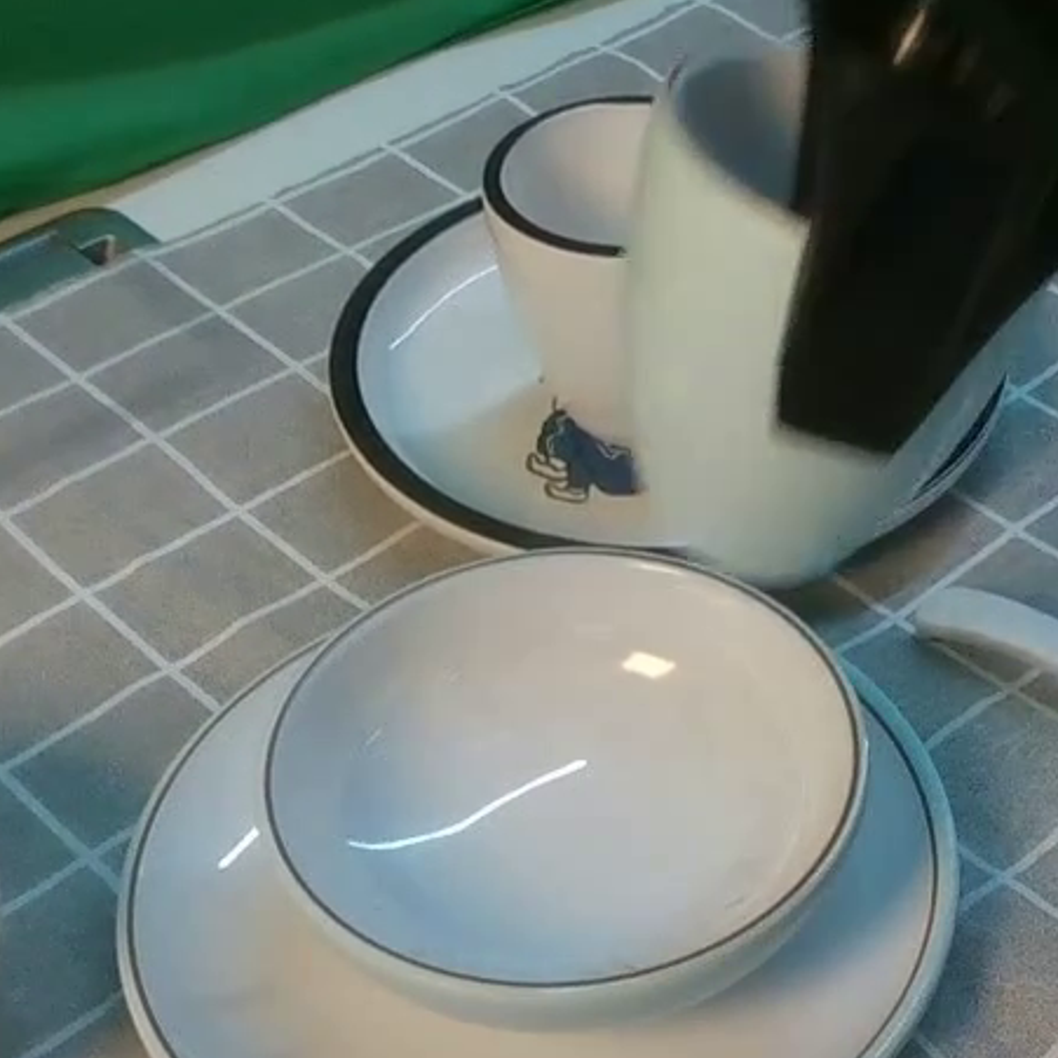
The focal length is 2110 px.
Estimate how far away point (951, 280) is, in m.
0.309
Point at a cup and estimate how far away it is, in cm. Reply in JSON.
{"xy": [554, 191], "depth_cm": 55.6}
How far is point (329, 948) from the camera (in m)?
0.455
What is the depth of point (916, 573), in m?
0.563
